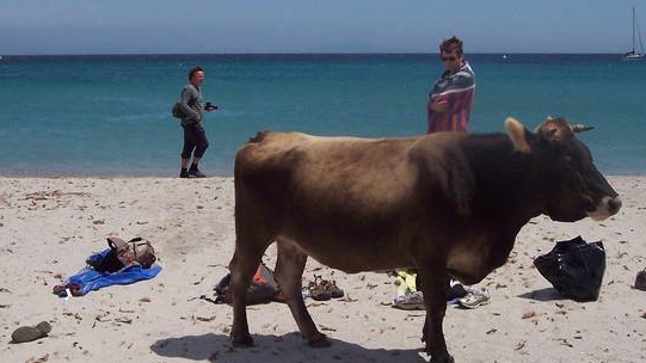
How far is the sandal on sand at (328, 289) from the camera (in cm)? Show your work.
Endpoints: (307, 292), (344, 292)
True size ≈ 36.9 cm
Size in the image = 344 - 307 = 37 px
Focal length ≈ 830 px
Depth = focal length × true size / size in the image = 830 × 36.9 / 37 = 827.8 cm
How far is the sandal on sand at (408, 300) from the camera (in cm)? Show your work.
Endpoints: (393, 301), (424, 302)
True size ≈ 29.8 cm
Size in the image = √((424 - 393)² + (302 - 301)²) = 31 px
Depth = focal length × true size / size in the image = 830 × 29.8 / 31 = 797.9 cm
